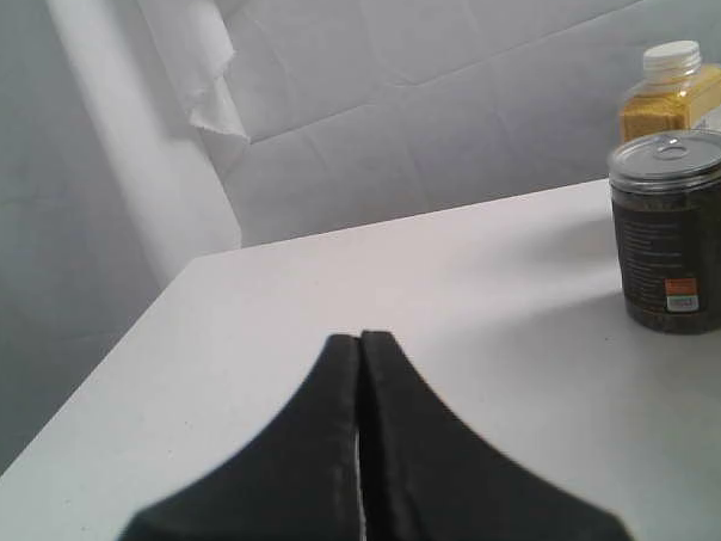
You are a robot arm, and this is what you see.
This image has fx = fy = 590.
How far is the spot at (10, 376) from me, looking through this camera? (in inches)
I'd say 39.1 in.
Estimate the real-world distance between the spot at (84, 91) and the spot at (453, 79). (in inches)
Estimated: 18.4 in.
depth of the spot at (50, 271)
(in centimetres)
89.6 cm, roughly.
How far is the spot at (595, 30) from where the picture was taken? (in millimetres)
It's 716 mm away.
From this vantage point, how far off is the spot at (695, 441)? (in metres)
Roughly 0.330 m.
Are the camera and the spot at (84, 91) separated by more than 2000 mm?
no
